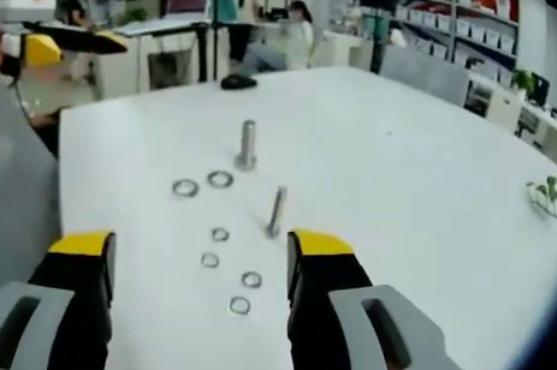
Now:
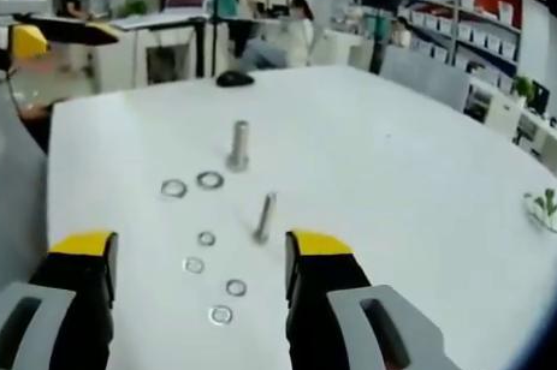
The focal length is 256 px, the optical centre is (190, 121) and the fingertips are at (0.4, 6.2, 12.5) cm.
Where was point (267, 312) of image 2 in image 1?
[277, 307]
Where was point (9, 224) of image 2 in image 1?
[21, 227]
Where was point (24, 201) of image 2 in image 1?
[35, 205]
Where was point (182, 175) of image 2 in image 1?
[193, 175]
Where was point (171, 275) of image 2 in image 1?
[187, 271]
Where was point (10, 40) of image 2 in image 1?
[22, 48]
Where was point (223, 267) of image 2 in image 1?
[237, 261]
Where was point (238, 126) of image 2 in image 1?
[246, 126]
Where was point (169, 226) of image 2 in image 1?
[182, 224]
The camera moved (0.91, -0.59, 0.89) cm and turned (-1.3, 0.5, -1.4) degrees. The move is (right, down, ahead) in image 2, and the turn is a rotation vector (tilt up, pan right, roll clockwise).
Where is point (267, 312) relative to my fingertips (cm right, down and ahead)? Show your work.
Match in image 1: (277, 307)
Lens distortion: too large to triangulate
Depth by eye ≈ 15.6 cm
Right of the camera ≈ 6.2 cm
Down from the camera ≈ 15.4 cm
From the fingertips = (right, down, depth) − fingertips = (6.2, 15.4, 15.6) − (0.4, 6.2, 12.5) = (5.8, 9.2, 3.1) cm
Would closing now pinch that exact spot? no
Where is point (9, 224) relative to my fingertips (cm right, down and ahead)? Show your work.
Match in image 1: (21, 227)
Lens distortion: too large to triangulate
Depth by eye ≈ 20.5 cm
Right of the camera ≈ -19.4 cm
Down from the camera ≈ 10.9 cm
From the fingertips = (right, down, depth) − fingertips = (-19.4, 10.9, 20.5) − (0.4, 6.2, 12.5) = (-19.8, 4.7, 8.0) cm
Would closing now pinch that exact spot? no
